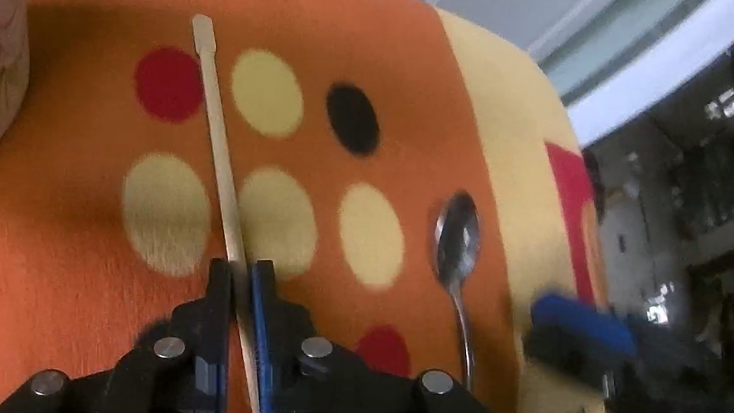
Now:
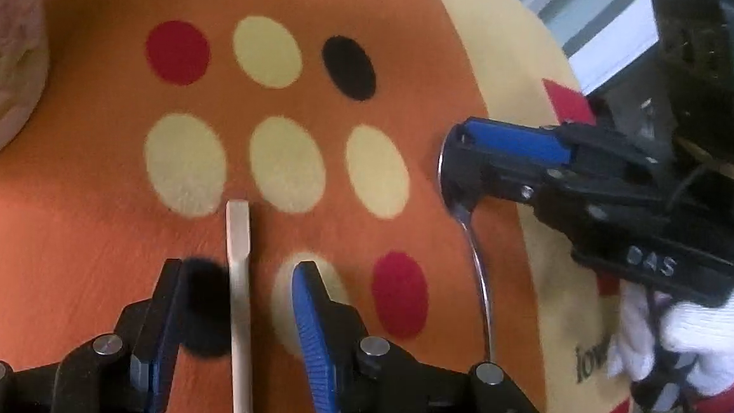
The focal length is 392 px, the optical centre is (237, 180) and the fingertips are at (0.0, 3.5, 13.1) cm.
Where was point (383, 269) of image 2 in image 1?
[369, 344]
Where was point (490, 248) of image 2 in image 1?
[480, 327]
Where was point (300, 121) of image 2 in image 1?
[294, 174]
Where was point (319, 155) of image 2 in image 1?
[311, 214]
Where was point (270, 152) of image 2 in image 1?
[260, 207]
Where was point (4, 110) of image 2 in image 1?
out of view
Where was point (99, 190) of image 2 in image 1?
[69, 231]
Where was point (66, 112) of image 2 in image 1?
[40, 140]
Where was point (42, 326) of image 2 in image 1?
out of view
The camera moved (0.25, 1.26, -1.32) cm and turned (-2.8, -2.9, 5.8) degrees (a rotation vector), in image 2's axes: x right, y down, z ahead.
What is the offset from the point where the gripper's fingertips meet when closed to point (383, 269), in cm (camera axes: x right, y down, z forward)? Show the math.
Match in image 1: (369, 344)
Lens distortion: too large to triangulate
Estimated depth ≈ 14.3 cm
Right of the camera ≈ 5.7 cm
Down from the camera ≈ 3.5 cm
Offset = (right, down, depth) - fingertips = (5.7, 3.5, 14.3) - (0.0, 3.5, 13.1) = (5.7, 0.0, 1.2) cm
If I closed now, would that point be between the fingertips? no
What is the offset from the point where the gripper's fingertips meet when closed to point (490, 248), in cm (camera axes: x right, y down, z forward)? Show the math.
Match in image 1: (480, 327)
Lens distortion: too large to triangulate
Estimated depth ≈ 15.6 cm
Right of the camera ≈ 12.0 cm
Down from the camera ≈ 3.2 cm
Offset = (right, down, depth) - fingertips = (12.0, 3.2, 15.6) - (0.0, 3.5, 13.1) = (12.0, -0.3, 2.5) cm
If I closed now, would that point be between the fingertips? no
